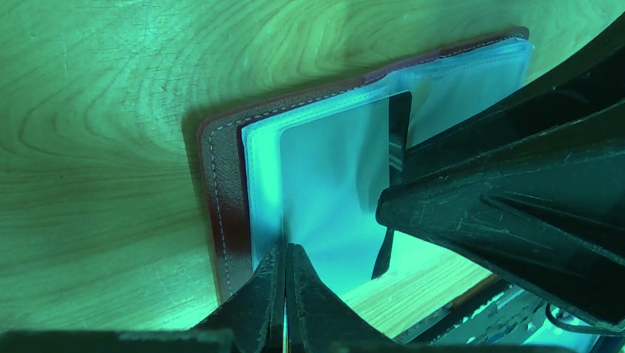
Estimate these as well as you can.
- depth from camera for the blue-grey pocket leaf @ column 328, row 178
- Maybe 14.8 centimetres.
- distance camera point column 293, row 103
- It's 13.0 centimetres away.
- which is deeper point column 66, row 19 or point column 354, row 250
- I'd go with point column 354, row 250.
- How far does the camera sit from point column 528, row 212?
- About 12.9 centimetres.
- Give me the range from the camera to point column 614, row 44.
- I'd estimate 13.6 centimetres.
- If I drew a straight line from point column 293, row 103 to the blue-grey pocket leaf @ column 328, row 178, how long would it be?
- Around 3.1 centimetres.
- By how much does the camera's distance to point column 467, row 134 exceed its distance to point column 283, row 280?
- About 4.9 centimetres.
